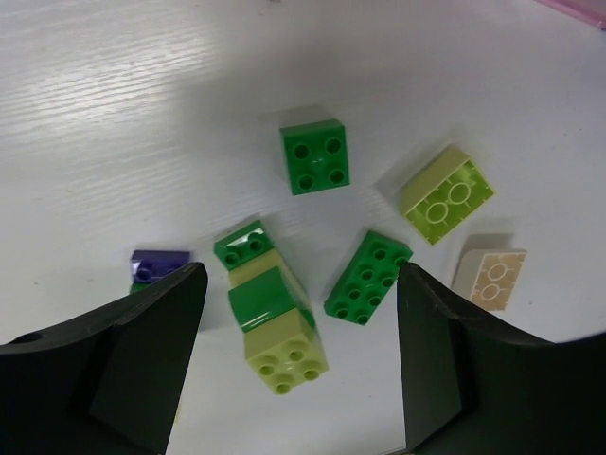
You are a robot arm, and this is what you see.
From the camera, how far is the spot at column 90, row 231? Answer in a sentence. The spot at column 90, row 231 has a depth from the camera of 204 millimetres.
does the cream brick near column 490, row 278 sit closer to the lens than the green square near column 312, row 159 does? no
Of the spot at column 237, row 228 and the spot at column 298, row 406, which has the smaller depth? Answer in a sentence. Comparing how far the spot at column 237, row 228 and the spot at column 298, row 406 are from the camera, the nearer is the spot at column 237, row 228.
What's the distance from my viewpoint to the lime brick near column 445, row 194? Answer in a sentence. From where the picture was taken, the lime brick near column 445, row 194 is about 206 millimetres away.
